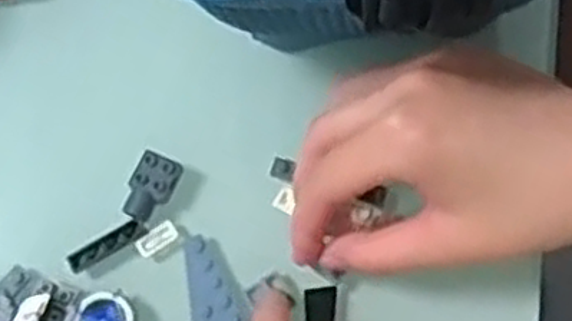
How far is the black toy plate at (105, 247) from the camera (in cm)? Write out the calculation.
Opposite edges: (69, 268), (142, 225)
Physical size ≈ 3.3 cm
Size in the image = √((142 − 69)² + (268 − 225)²) = 85 px
Focal length ≈ 940 px
Depth = focal length × physical size / size in the image = 940 × 3.3 / 85 = 36.5 cm
